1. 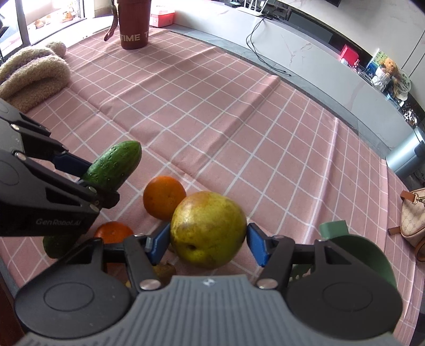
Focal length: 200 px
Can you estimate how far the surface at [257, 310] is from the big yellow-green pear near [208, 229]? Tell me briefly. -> Around 3 in.
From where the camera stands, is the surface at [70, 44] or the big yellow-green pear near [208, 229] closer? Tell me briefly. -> The big yellow-green pear near [208, 229] is in front.
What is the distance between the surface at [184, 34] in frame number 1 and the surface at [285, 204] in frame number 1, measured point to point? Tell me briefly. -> I'd say 65 in.
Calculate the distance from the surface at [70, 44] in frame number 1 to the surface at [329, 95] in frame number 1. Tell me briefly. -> Looks like 63 in.
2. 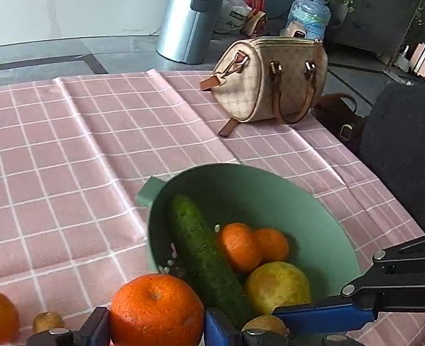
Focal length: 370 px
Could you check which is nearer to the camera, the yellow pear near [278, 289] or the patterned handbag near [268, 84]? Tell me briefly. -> The yellow pear, I think.
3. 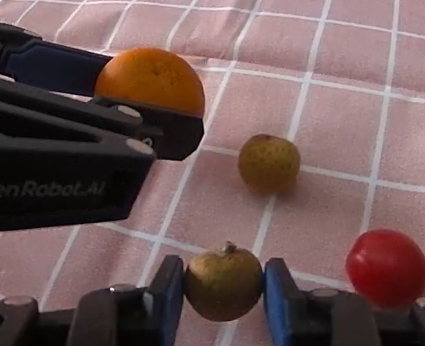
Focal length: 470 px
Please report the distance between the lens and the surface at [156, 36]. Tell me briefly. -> It's 10 in away.
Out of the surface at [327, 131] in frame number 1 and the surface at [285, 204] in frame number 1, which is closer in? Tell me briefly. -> The surface at [285, 204] in frame number 1 is closer.
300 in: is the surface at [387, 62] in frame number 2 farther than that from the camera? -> nope
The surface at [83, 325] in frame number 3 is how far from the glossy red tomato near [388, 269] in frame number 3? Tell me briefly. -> It's about 4 in.
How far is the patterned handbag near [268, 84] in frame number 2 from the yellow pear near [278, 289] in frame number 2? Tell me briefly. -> They're about 14 in apart.
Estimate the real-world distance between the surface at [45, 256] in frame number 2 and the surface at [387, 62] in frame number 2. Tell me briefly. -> Around 149 in.
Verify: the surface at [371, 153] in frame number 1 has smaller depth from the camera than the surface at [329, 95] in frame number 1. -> yep
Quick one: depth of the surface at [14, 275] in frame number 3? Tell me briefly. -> 8 in or so.
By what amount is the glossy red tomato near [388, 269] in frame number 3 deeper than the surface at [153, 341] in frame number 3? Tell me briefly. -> By about 2 in.
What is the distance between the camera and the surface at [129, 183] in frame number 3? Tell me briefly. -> 4 in, roughly.
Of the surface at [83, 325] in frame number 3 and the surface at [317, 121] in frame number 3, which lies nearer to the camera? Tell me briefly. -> The surface at [83, 325] in frame number 3 is closest.
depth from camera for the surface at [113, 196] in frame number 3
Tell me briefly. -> 4 in.
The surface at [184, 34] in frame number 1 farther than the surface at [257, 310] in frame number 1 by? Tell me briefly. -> It's 51 in farther away.
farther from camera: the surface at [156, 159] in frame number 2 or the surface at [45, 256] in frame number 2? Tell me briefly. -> The surface at [156, 159] in frame number 2 sits farther back.
